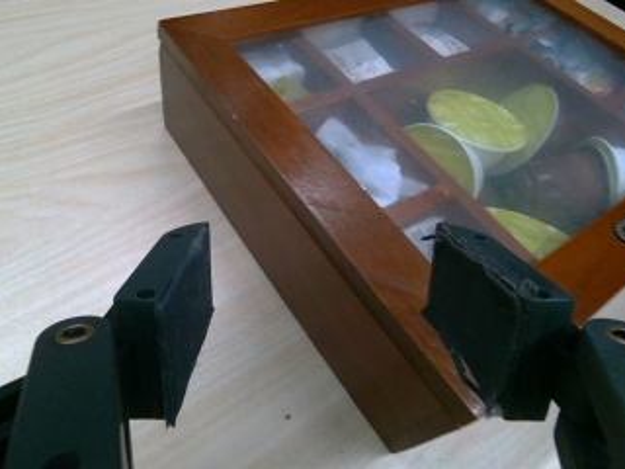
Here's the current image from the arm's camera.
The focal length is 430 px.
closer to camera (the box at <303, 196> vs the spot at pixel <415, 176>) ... the box at <303, 196>
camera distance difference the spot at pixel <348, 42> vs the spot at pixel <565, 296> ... 14.7 centimetres
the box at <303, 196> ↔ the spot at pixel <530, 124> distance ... 13.4 centimetres
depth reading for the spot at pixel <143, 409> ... 7.2 centimetres
